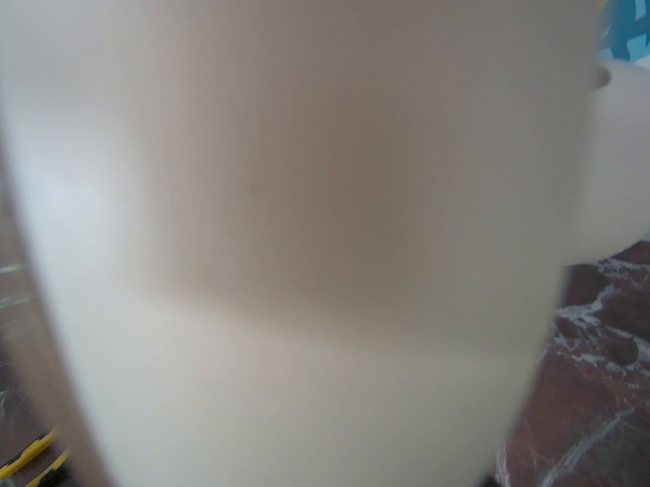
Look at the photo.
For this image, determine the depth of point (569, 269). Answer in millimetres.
It's 317 mm away.
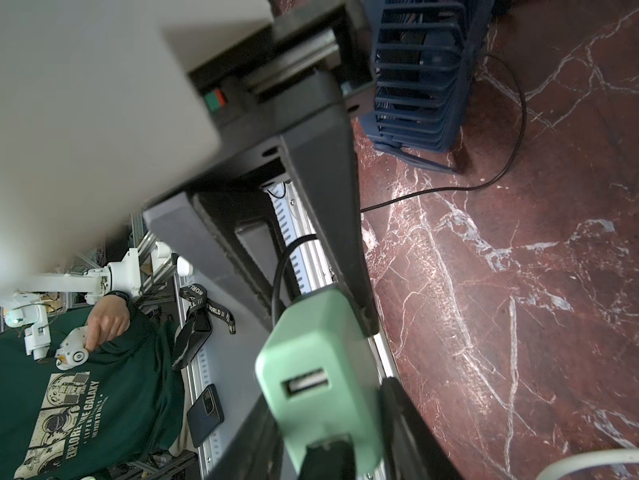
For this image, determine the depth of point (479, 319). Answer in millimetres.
It's 251 mm away.
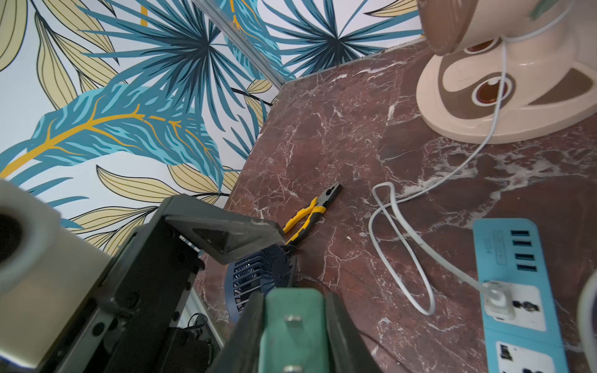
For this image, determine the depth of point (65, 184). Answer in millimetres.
It's 498 mm away.
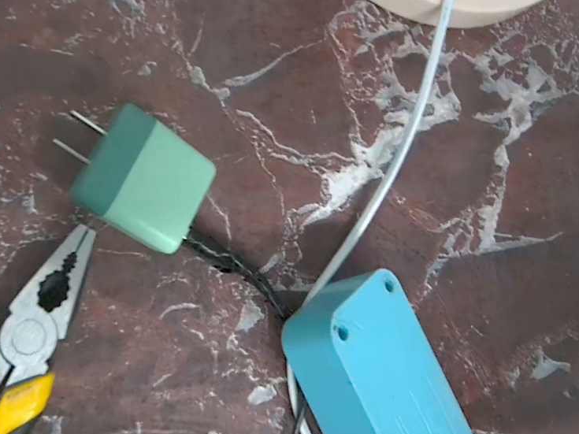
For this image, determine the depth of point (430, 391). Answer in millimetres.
It's 240 mm away.
